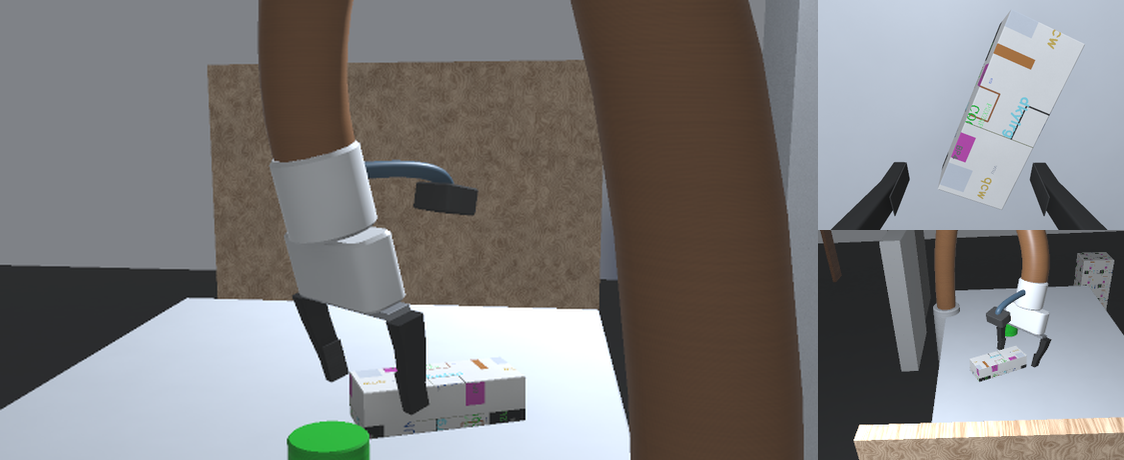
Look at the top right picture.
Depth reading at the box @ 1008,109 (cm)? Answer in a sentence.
Relative to the camera, the box @ 1008,109 sits at a depth of 12.8 cm.
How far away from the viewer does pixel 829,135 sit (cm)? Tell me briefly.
By my estimate, pixel 829,135 is 16.4 cm from the camera.
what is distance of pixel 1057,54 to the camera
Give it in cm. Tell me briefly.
Looking through the camera, pixel 1057,54 is about 12.1 cm away.
